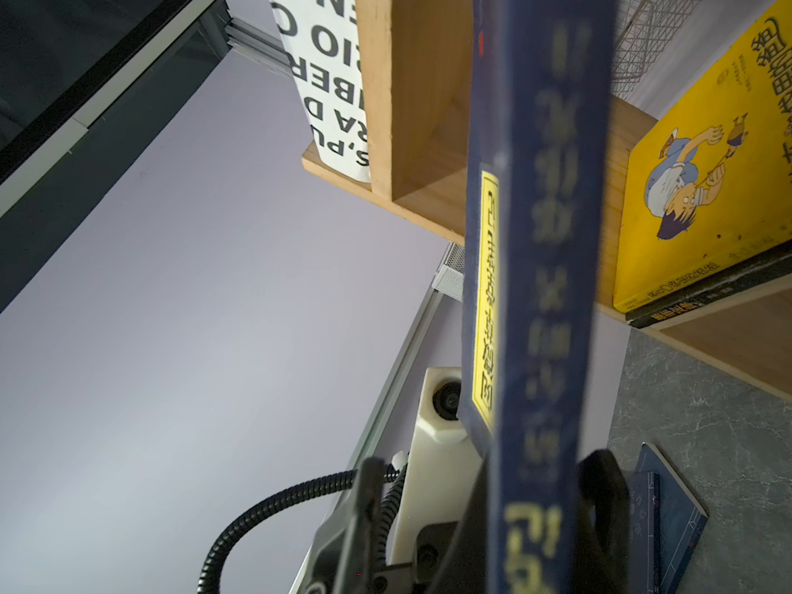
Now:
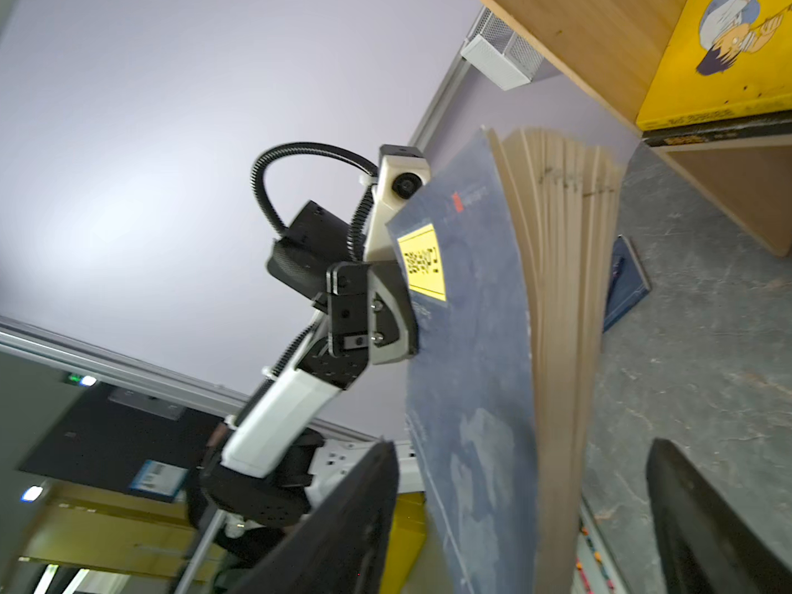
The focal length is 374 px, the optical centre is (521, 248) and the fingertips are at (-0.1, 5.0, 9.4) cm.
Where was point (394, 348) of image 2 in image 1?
out of view
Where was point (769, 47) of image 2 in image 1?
[725, 193]
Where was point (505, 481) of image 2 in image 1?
out of view
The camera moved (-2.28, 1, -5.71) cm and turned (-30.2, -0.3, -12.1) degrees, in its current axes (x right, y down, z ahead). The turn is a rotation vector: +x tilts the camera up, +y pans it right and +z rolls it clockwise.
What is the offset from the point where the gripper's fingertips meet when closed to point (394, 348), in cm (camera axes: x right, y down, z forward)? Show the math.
Same point in image 1: out of view, so can't triangulate
Depth: about 23.0 cm
Right of the camera: about -7.8 cm
Down from the camera: about 5.8 cm
Offset = (right, down, depth) - fingertips = (-7.8, 5.8, 23.0) - (-0.1, 5.0, 9.4) = (-7.7, 0.8, 13.6) cm
Would closing now pinch that exact spot? no
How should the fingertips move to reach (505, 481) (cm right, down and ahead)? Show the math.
Same point in image 1: out of view, so can't triangulate
Depth: about 10.1 cm
Right of the camera: about -0.5 cm
Down from the camera: about 5.9 cm
Offset = (right, down, depth) - fingertips = (-0.5, 5.9, 10.1) - (-0.1, 5.0, 9.4) = (-0.4, 0.9, 0.7) cm
Would closing now pinch that exact spot? maybe
